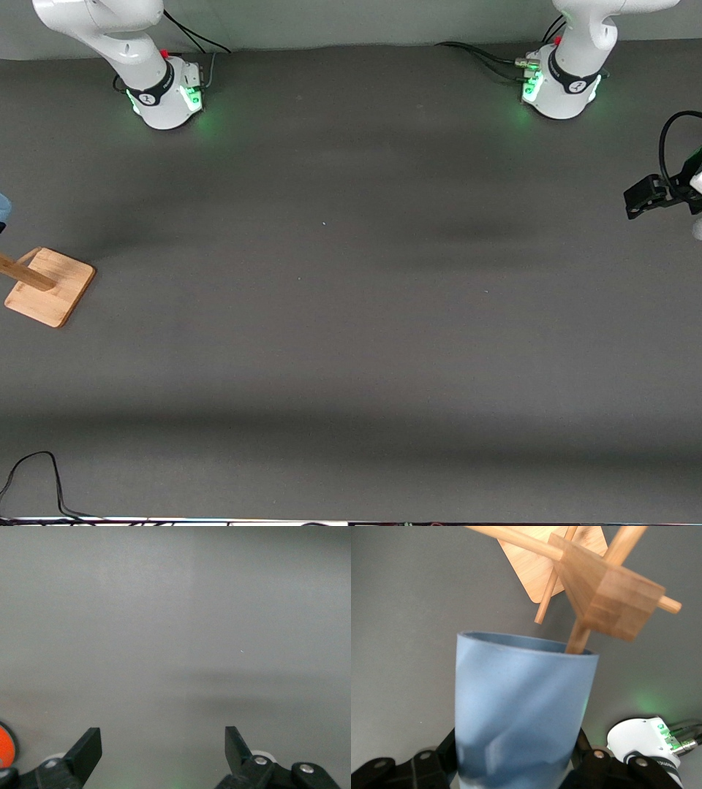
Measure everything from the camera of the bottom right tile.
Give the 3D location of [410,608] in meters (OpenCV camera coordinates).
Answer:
(-0.246, -0.105, 0.441)

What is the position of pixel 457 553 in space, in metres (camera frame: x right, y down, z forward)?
(-0.128, -0.190, 0.383)

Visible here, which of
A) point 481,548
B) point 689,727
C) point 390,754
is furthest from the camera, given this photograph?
point 390,754

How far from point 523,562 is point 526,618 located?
0.110 meters

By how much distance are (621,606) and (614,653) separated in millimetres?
432

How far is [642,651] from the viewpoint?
18.77 inches

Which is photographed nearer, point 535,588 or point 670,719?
point 535,588

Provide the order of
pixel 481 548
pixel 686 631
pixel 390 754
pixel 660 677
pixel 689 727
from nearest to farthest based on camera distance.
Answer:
pixel 481 548
pixel 686 631
pixel 660 677
pixel 689 727
pixel 390 754

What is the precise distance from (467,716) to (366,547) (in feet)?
1.475

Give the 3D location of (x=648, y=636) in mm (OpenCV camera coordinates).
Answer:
(263, -46, 458)

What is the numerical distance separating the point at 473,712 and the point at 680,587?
1.529ft

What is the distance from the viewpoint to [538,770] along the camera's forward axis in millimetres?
101

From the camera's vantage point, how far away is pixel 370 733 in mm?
668

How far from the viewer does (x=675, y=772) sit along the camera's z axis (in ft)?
1.553

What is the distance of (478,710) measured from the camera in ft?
0.311

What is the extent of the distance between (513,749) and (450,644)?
17.01 inches

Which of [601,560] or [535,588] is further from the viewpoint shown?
[535,588]

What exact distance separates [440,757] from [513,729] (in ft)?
0.178

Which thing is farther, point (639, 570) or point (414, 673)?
point (414, 673)

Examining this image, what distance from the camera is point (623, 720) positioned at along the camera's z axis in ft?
1.947

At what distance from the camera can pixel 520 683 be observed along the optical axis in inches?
3.28

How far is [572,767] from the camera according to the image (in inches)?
8.90

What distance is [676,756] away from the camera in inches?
21.48
